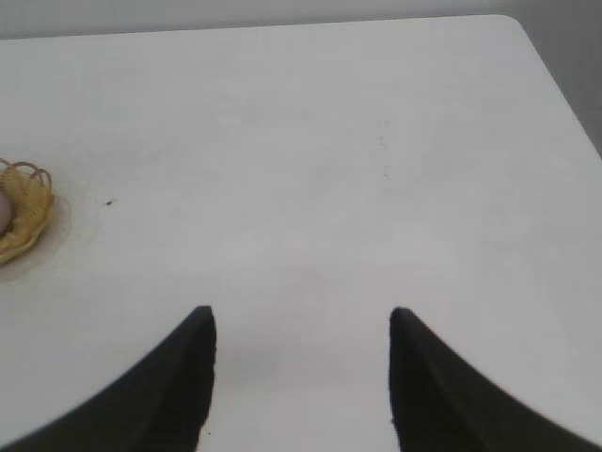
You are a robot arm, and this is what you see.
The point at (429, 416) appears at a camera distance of 9.1 centimetres.
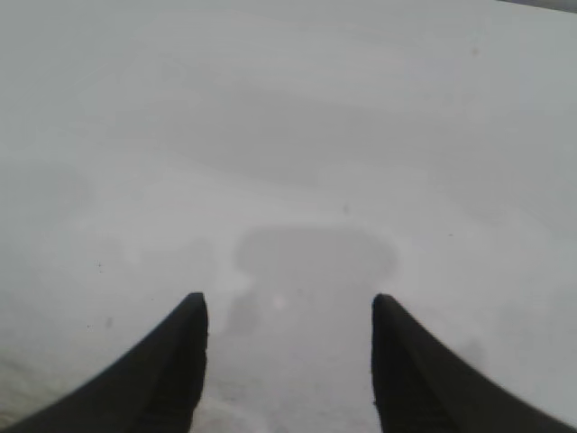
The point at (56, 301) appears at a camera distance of 22.7 centimetres.
